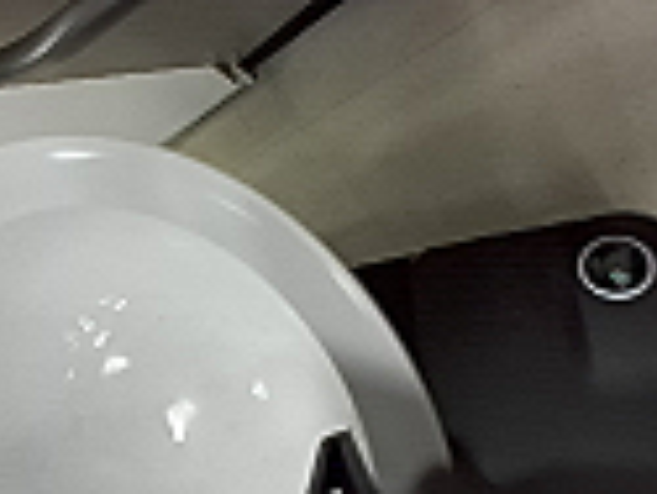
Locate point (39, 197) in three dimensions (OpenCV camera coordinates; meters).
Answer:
(-0.111, -0.019, 0.177)

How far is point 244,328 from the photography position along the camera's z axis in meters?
0.191

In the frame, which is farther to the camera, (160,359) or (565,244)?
(565,244)

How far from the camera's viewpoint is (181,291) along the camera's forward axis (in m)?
0.192

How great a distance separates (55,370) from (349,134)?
0.748 metres

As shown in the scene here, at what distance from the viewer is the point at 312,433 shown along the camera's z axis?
0.190m

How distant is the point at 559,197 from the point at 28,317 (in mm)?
695

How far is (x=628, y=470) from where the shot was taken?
364 mm

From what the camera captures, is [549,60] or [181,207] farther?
[549,60]

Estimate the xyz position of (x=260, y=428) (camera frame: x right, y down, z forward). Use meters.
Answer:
(-0.028, 0.075, 0.195)

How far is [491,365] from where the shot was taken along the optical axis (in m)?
0.422

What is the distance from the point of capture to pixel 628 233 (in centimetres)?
39.8

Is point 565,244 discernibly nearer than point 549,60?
Yes

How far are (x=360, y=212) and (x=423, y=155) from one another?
0.143 m

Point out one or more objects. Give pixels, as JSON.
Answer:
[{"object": "glossy white bowl", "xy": [86, 354]}]

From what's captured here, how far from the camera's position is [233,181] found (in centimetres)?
17.2

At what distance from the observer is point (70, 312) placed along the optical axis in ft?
0.614

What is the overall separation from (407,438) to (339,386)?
0.033m
